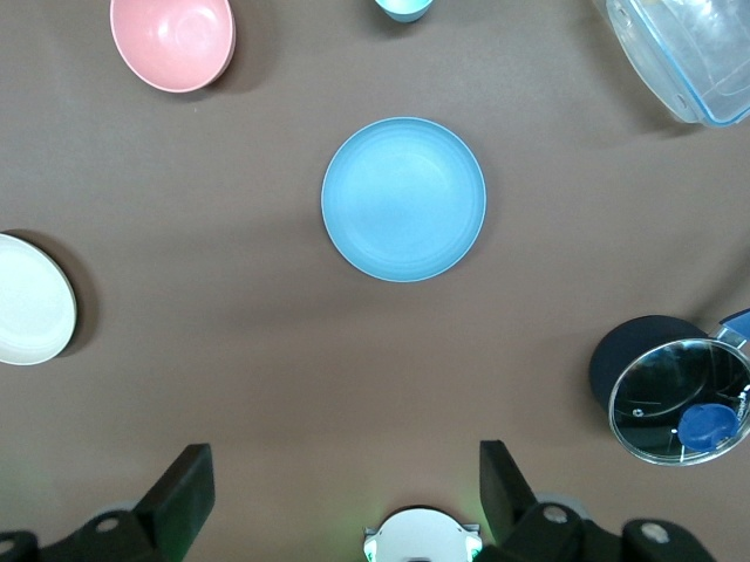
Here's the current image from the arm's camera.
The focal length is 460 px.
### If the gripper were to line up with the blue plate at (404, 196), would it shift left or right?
right

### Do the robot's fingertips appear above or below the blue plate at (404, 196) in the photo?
below

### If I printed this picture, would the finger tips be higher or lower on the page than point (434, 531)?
higher

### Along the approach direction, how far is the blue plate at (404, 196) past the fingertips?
roughly 414 millimeters

